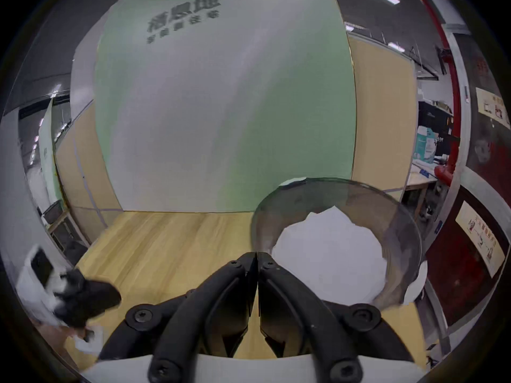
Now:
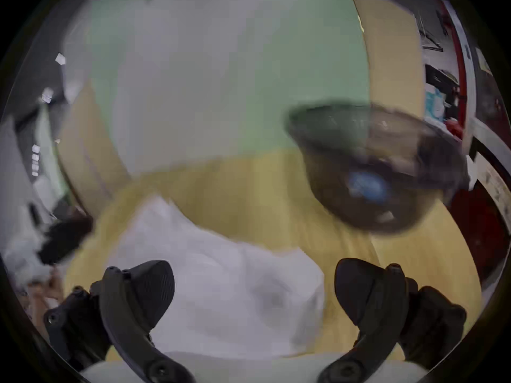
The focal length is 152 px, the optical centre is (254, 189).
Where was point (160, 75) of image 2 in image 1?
[151, 125]
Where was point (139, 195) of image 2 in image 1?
[127, 232]
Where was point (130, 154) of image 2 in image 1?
[121, 188]
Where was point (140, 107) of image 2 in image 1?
[132, 150]
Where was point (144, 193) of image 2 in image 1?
[132, 232]
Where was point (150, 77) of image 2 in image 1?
[142, 125]
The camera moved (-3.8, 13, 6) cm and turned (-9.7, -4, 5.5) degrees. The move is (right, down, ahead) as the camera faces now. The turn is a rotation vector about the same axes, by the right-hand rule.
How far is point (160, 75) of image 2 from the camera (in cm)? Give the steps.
Same point in image 1: (151, 125)
Lens distortion: too large to triangulate
Estimated depth ≈ 36.2 cm
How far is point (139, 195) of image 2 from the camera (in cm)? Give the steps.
Same point in image 1: (127, 232)
Lens distortion: too large to triangulate
Estimated depth ≈ 51.2 cm
